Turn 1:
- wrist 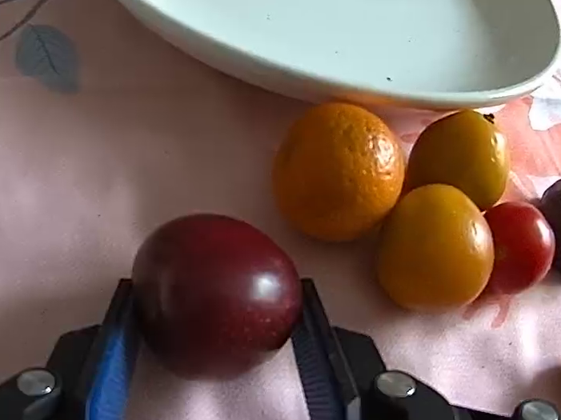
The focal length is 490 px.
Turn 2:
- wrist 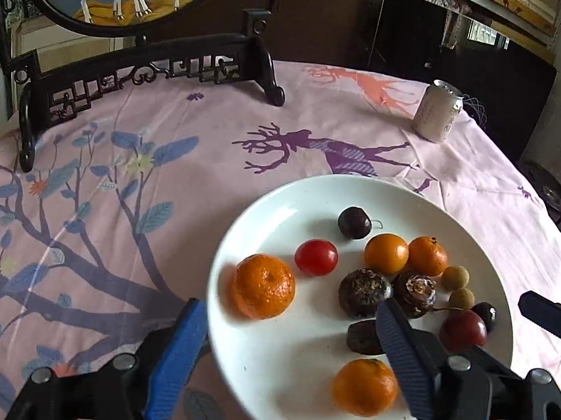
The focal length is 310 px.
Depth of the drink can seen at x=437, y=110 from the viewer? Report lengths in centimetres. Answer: 40.5 cm
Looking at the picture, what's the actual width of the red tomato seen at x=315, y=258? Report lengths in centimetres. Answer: 3.4 cm
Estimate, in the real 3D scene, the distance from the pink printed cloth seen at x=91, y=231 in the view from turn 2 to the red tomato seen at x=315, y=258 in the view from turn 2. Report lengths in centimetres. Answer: 20.7 cm
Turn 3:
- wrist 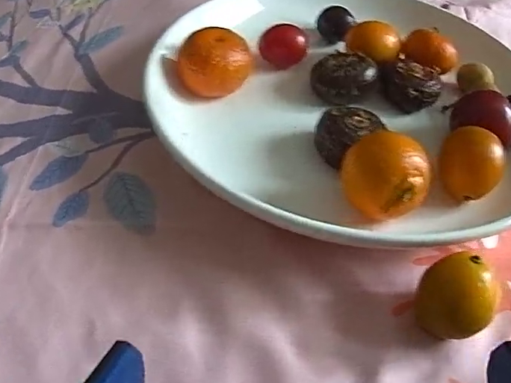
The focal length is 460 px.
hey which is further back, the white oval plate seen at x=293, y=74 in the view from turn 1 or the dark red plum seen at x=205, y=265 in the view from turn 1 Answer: the white oval plate
